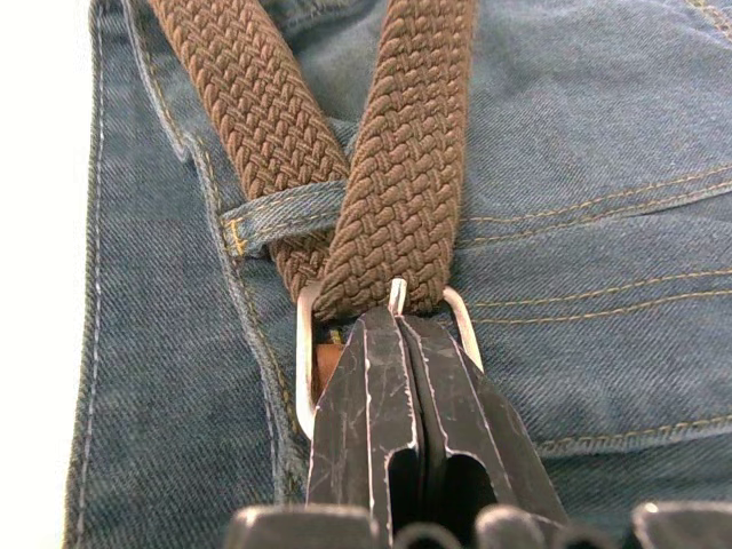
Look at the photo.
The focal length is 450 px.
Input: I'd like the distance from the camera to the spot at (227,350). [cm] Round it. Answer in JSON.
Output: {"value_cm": 11}
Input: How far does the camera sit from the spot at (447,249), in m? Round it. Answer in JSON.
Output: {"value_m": 0.11}
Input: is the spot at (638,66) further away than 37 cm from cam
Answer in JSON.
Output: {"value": false}
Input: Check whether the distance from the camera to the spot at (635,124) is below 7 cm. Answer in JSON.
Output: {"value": false}
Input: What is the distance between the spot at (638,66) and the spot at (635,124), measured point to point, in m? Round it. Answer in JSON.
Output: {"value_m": 0.03}
